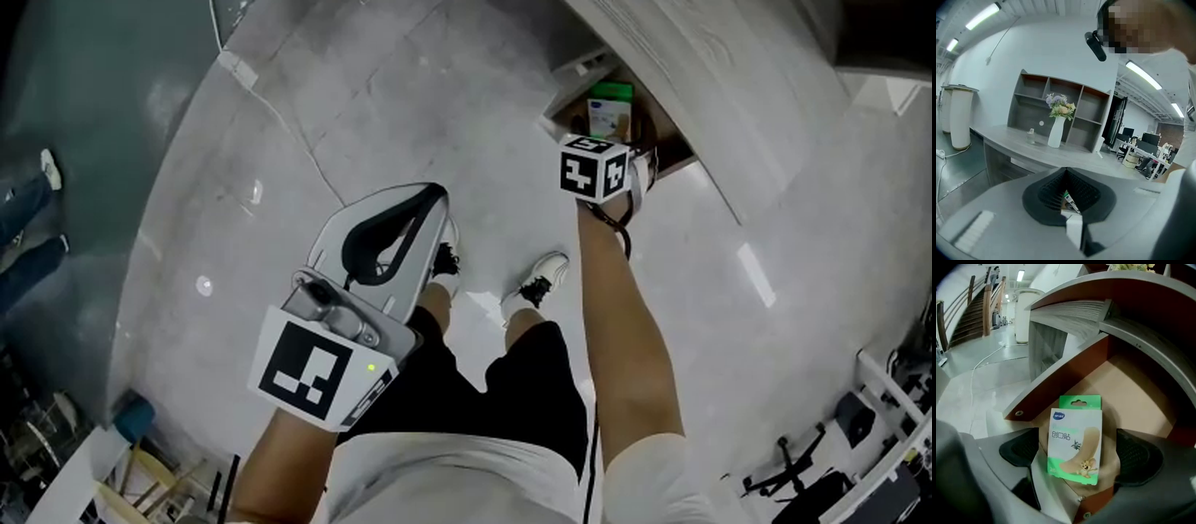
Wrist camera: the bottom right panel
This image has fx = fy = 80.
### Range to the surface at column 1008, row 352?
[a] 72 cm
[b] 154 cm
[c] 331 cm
a

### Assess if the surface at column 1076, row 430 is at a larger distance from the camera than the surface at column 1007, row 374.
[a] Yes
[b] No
b

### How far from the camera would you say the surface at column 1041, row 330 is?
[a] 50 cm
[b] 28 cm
a

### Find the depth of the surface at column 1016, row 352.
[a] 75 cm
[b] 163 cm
a

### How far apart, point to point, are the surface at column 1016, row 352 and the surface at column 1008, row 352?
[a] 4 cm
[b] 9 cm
b

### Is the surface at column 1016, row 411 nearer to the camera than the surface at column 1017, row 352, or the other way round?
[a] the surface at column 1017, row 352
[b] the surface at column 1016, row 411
b

